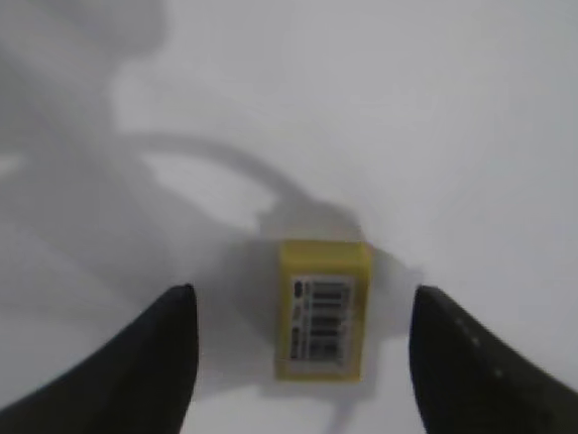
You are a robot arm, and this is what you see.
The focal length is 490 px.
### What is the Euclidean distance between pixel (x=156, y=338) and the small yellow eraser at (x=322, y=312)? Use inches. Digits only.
1.6

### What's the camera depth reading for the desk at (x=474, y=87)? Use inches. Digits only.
4.6

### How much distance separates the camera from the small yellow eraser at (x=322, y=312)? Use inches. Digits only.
4.7

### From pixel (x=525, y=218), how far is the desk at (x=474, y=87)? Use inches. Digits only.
1.5

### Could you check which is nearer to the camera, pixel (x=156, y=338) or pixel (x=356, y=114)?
pixel (x=156, y=338)

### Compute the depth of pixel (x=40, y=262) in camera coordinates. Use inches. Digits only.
4.9

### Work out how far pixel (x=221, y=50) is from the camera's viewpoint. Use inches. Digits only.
4.3

